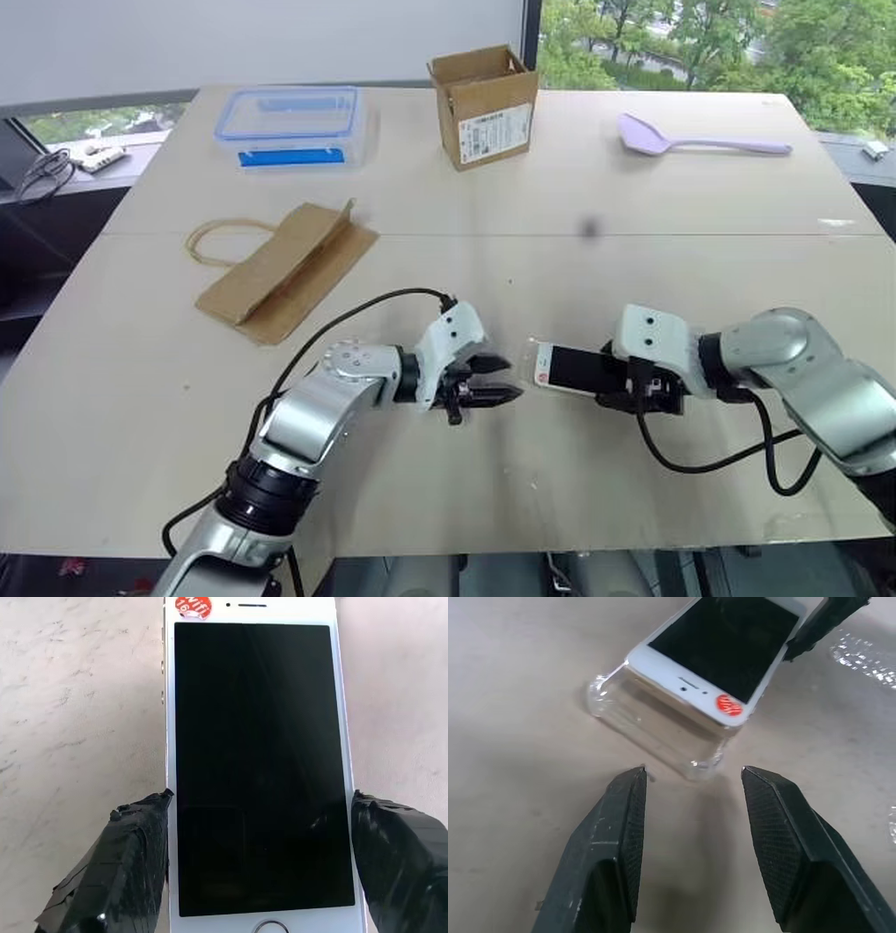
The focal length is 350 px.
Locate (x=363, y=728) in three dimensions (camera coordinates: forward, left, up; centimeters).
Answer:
(11.9, -4.7, 1.2)

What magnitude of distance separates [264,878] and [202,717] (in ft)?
0.16

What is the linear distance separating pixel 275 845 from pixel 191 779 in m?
0.03

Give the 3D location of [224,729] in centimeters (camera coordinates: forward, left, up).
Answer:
(10.2, 0.0, 1.0)

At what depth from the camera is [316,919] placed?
0.09 m

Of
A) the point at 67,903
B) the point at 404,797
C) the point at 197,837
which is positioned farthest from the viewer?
the point at 404,797

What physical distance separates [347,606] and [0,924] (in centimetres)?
15.5

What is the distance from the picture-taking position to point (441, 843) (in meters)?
0.07

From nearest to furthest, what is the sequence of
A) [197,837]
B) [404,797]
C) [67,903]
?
1. [67,903]
2. [197,837]
3. [404,797]

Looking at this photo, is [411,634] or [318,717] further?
[411,634]

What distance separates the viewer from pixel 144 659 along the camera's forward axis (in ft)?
0.39

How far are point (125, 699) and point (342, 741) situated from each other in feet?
0.23

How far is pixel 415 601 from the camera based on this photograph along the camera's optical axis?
0.13m

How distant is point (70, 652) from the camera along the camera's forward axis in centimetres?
11.7

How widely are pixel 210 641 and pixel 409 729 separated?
73mm

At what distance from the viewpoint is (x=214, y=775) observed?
0.326 feet

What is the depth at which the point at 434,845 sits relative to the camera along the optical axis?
0.07m

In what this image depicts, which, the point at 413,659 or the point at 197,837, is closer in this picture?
the point at 197,837

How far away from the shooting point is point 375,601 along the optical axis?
0.421 ft

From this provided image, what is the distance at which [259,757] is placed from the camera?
0.331 feet

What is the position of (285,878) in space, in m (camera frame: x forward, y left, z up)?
(0.094, -0.017, -0.031)

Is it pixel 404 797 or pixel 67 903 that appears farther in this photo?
pixel 404 797
